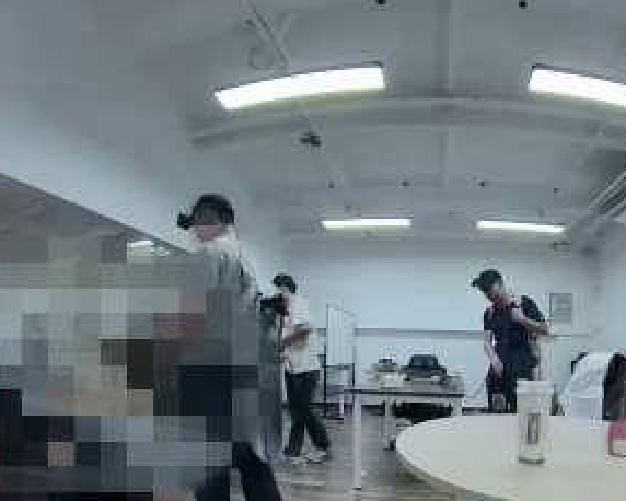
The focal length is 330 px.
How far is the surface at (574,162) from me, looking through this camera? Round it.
12 ft
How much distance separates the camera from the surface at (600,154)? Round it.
10 ft
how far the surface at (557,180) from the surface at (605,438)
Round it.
14 ft
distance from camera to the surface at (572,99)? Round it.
9 ft
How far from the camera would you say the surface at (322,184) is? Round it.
17 ft
